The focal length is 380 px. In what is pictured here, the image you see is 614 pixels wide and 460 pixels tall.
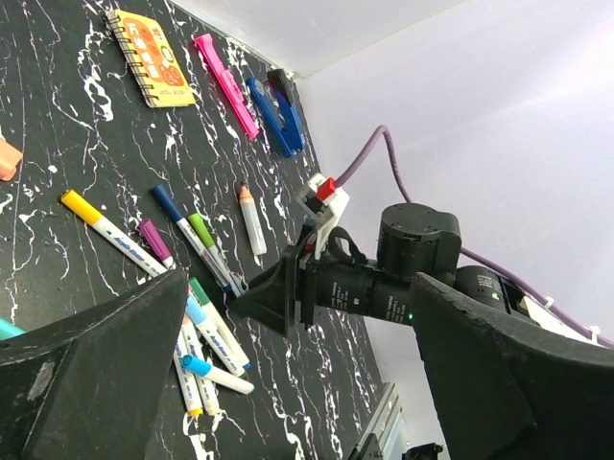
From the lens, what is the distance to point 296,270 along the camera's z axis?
36.7cm

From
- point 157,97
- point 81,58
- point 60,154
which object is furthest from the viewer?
point 157,97

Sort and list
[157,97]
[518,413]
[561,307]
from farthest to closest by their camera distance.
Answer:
[561,307], [157,97], [518,413]

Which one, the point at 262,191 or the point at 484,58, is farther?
the point at 484,58

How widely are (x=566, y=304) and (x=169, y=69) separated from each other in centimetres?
76.3

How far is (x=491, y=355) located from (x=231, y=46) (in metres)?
0.660

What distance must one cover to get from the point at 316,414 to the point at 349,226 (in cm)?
43.0

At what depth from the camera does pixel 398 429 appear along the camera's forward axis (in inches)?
31.89

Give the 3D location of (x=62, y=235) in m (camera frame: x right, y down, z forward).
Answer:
(-0.182, 0.002, 0.286)

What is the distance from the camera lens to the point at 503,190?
725 mm

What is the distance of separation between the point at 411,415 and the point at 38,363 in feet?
3.031

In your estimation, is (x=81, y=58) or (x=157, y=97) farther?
(x=157, y=97)

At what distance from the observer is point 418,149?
2.597 feet

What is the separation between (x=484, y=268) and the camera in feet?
1.244

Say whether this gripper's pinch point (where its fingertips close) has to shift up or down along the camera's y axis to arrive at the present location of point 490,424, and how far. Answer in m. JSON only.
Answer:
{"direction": "down", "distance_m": 0.025}

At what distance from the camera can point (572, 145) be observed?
0.675 m

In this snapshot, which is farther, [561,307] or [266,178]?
[561,307]

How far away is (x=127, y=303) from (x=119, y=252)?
0.246 meters

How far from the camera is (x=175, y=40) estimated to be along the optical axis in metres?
0.487

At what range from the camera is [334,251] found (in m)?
0.388

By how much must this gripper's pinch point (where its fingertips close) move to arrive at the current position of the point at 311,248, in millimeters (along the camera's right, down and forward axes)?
(13, -3, 225)

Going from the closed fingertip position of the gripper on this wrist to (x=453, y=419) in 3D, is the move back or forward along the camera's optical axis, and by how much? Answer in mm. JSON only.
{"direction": "back", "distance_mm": 44}

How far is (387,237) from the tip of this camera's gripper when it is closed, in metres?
0.202

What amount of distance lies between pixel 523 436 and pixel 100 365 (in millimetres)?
92

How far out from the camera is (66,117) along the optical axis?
317 mm

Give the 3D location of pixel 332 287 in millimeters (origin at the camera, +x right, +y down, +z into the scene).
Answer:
(32, 54, 376)

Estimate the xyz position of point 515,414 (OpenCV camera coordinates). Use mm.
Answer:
(43, 37, 75)
